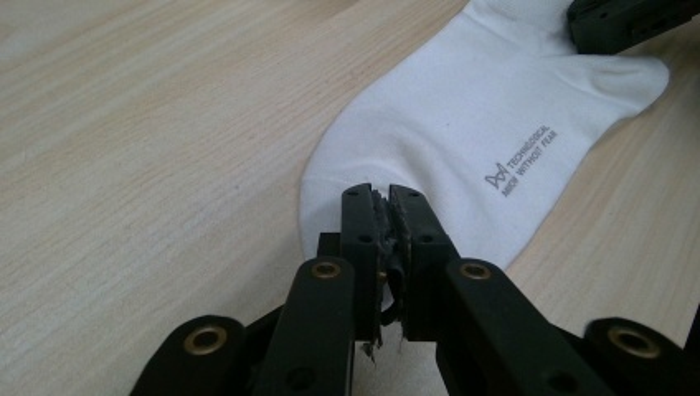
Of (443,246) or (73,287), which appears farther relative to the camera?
(73,287)

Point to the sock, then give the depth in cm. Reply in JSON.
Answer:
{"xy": [494, 108], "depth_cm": 14.8}

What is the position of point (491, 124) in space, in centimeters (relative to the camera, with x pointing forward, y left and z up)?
(14.5, -5.7, 3.0)

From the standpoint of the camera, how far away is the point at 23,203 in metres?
0.10

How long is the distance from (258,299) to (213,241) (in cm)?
2.2

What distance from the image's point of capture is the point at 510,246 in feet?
0.41

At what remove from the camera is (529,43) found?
167 mm

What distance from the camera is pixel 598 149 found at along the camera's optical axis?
0.502ft

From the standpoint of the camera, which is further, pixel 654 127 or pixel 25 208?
pixel 654 127

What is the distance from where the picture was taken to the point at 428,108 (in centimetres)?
13.9

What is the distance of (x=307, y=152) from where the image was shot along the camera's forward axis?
0.13m

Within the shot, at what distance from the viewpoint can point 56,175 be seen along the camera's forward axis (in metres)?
0.11

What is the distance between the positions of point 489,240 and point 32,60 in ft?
0.55

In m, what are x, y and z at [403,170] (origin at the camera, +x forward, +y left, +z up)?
(0.128, -0.019, 0.010)

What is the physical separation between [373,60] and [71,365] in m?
0.14

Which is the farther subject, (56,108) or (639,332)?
(56,108)

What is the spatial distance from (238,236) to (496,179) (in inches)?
3.74

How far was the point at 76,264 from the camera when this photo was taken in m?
0.10
